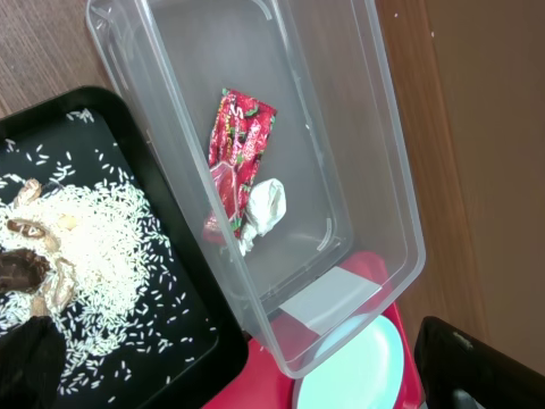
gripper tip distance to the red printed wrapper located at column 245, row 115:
26 cm
